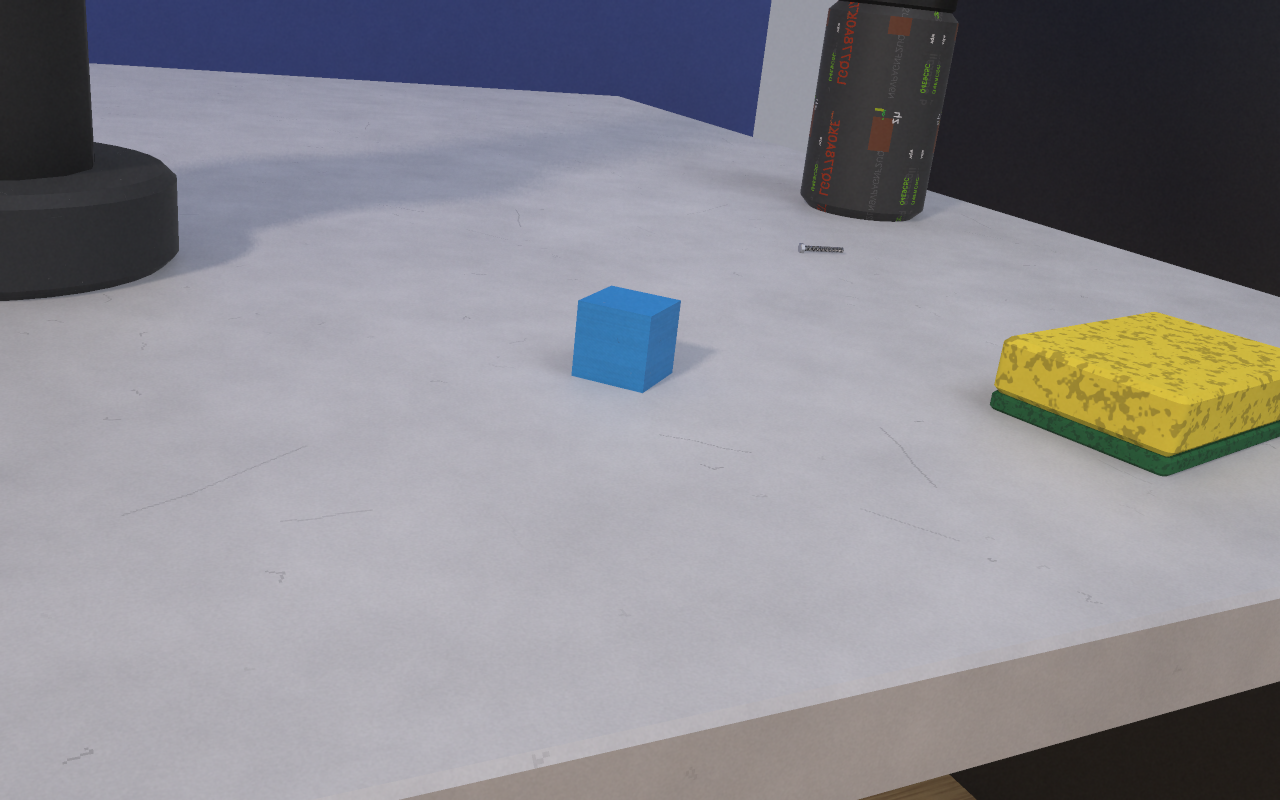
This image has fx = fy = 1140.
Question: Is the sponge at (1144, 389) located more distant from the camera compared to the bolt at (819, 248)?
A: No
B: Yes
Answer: A: No

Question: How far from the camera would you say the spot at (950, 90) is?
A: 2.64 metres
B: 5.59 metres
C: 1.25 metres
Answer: C: 1.25 metres

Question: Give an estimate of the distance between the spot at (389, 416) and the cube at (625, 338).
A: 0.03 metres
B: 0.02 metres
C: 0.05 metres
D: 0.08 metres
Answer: D: 0.08 metres

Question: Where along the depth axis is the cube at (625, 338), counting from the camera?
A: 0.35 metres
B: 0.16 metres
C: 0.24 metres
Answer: A: 0.35 metres

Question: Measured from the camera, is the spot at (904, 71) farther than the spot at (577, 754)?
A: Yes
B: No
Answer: A: Yes

